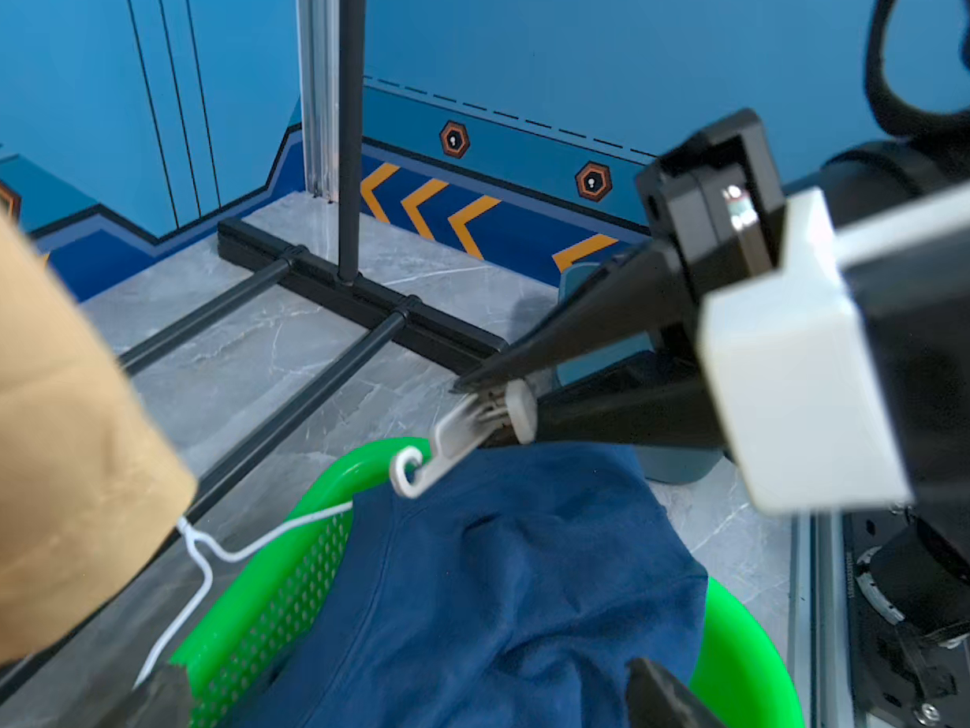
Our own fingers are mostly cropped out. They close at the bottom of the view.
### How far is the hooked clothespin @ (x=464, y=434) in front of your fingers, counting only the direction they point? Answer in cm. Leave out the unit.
8.6

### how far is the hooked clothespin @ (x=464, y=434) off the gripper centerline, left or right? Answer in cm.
right: 1.7

